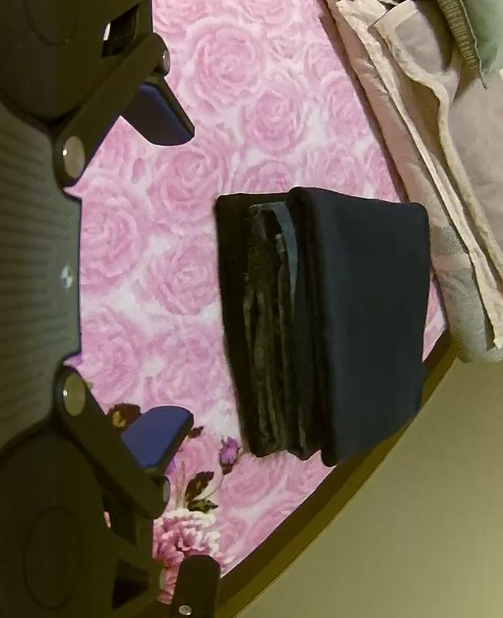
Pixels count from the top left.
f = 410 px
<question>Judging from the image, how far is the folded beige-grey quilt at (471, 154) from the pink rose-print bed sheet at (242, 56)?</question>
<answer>about 41.7 cm</answer>
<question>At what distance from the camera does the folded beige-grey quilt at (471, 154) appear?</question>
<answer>about 58.6 cm</answer>
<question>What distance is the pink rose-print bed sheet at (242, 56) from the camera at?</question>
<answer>about 47.2 cm</answer>
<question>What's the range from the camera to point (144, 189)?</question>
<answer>about 42.8 cm</answer>
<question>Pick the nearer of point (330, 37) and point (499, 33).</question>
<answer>point (499, 33)</answer>
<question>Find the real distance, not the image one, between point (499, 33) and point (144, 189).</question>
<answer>about 59.0 cm</answer>
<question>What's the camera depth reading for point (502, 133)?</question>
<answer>about 62.7 cm</answer>
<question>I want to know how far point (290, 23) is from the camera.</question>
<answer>about 51.0 cm</answer>
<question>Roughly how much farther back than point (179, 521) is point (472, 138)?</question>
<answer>about 9.5 cm</answer>
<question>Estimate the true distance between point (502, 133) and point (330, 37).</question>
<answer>about 38.7 cm</answer>
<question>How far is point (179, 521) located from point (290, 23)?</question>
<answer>about 74.0 cm</answer>
